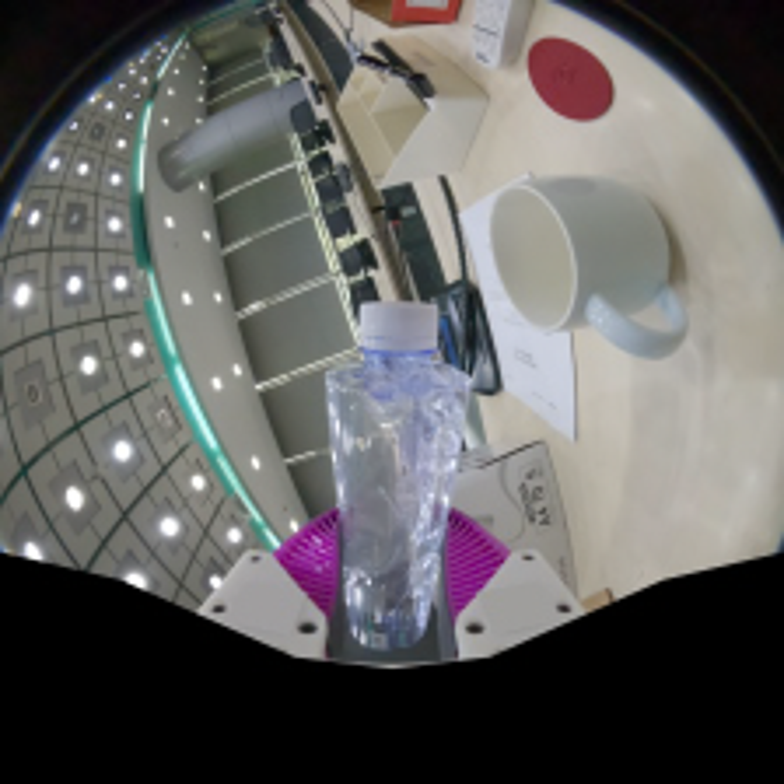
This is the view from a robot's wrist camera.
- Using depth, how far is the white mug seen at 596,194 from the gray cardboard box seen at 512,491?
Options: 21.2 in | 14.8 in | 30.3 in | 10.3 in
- 14.8 in
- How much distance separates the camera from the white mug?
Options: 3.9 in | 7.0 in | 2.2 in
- 3.9 in
